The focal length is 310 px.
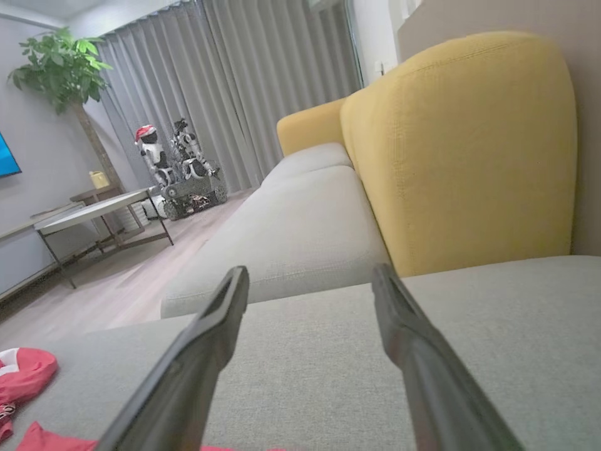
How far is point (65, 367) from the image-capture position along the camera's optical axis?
479 mm

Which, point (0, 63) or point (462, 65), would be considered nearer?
point (462, 65)

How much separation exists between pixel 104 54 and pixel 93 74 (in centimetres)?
78.7

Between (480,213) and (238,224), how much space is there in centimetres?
73.6

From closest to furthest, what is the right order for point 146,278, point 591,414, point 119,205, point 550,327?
point 591,414 < point 550,327 < point 146,278 < point 119,205

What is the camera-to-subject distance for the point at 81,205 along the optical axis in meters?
2.828

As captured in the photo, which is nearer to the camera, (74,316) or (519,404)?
(519,404)

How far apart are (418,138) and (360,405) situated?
402mm

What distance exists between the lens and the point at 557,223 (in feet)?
1.685

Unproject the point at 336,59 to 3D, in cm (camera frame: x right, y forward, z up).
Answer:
(39.0, 347.0, 179.4)

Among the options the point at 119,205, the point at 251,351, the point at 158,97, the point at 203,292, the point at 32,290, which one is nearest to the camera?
the point at 251,351

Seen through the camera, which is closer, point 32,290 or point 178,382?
point 178,382

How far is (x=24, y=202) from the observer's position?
2.543m

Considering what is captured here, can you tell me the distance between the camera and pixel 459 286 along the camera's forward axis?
401 mm

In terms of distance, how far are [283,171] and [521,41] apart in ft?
5.196

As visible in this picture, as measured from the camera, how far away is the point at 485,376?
0.850 ft

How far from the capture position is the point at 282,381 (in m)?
0.314

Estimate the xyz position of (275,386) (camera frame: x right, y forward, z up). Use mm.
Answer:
(-26, 310, -168)

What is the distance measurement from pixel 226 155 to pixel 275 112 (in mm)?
785

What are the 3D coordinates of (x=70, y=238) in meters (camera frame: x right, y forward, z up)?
(-1.878, 2.520, -0.105)

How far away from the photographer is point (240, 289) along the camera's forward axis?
0.099 metres

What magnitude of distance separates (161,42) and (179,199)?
175.7 cm

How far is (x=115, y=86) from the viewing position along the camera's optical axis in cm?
374.8
